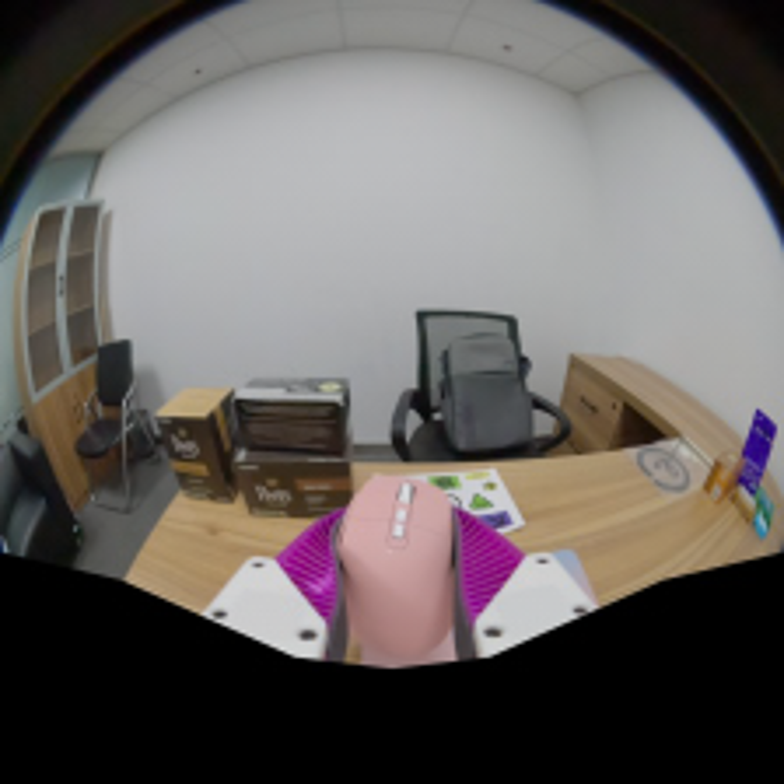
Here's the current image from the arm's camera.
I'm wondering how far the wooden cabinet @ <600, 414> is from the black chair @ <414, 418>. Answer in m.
My estimate is 1.016 meters.
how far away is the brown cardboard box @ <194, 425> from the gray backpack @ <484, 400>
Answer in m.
Straight line: 0.907 meters.
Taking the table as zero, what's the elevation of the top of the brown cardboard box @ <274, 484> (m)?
It reaches 0.099 meters.
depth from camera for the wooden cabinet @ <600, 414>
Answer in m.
Somewhere near 1.009 meters.
